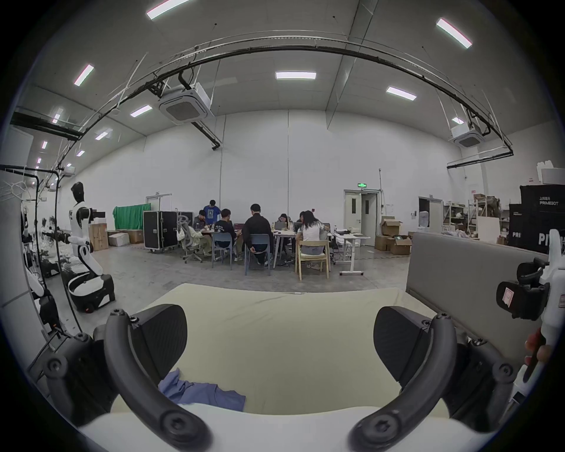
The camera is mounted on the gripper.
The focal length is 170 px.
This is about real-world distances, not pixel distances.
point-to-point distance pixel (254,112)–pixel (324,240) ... 5.99 m
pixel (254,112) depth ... 5.77 m
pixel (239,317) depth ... 0.91 m
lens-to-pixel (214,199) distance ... 6.04 m
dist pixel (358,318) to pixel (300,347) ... 0.43 m
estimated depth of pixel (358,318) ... 0.87 m
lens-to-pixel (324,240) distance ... 2.93 m
